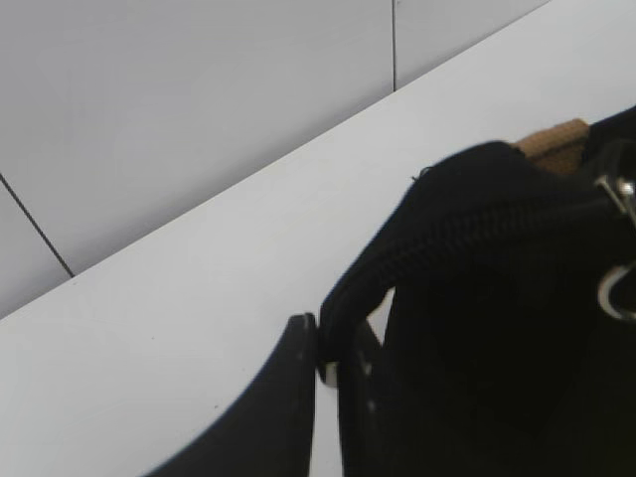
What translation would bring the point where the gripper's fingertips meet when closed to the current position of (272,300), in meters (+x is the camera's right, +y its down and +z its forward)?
(-0.038, 0.024, 0.245)

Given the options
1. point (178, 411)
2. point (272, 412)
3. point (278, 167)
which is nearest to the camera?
point (272, 412)

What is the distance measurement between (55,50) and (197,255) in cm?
17.9

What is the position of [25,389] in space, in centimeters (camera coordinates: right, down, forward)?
(-20.0, 11.1, 33.3)

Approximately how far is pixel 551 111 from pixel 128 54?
39.9 centimetres

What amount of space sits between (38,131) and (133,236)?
0.12 m

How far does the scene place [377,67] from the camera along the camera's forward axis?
538 mm

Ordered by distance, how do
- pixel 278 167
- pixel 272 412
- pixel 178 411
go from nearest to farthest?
1. pixel 272 412
2. pixel 178 411
3. pixel 278 167

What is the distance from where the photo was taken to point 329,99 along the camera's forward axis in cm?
51.7

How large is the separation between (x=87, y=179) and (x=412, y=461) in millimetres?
393

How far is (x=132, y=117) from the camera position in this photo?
39.4cm

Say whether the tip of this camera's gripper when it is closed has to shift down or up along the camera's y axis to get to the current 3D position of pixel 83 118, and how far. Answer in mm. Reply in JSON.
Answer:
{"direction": "up", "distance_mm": 113}

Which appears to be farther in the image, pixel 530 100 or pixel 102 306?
pixel 530 100

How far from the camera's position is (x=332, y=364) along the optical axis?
104 mm

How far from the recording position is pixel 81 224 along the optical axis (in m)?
0.41

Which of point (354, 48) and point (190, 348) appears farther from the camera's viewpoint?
point (354, 48)

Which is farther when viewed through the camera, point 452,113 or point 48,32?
point 452,113

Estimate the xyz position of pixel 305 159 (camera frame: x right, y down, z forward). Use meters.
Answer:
(-0.016, -0.066, 0.486)

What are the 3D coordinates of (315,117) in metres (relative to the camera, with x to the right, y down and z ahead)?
(-0.006, -0.114, 0.517)

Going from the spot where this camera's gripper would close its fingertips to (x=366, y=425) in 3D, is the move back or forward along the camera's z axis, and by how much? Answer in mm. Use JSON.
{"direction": "back", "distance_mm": 47}

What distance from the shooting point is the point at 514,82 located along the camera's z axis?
0.55 meters

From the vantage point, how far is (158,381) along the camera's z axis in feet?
1.07

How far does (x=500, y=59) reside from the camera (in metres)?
0.59

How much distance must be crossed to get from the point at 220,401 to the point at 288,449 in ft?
0.87

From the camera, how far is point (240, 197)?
0.45m

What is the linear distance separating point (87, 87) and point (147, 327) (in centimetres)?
18.2

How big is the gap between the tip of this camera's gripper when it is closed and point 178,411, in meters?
0.23
